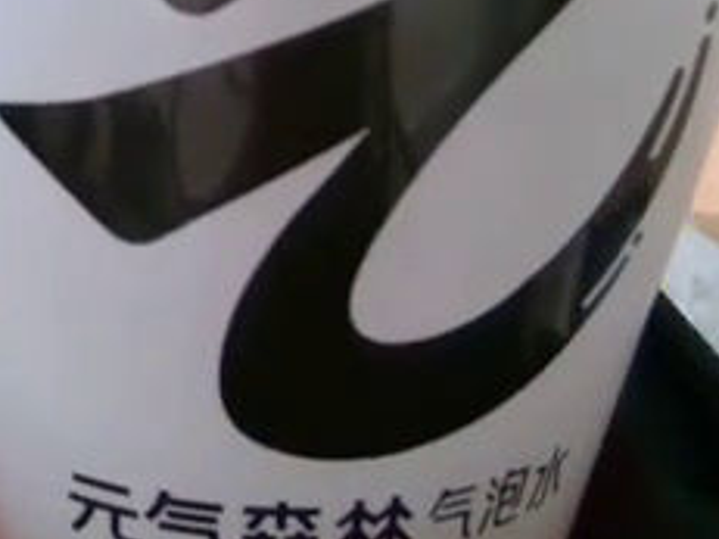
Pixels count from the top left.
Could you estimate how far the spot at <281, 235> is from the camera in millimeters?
61 mm
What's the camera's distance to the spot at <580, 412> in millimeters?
80 mm
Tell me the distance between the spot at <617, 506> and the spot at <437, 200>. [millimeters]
42 mm
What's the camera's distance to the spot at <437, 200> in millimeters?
62 mm
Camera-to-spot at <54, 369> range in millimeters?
67 mm
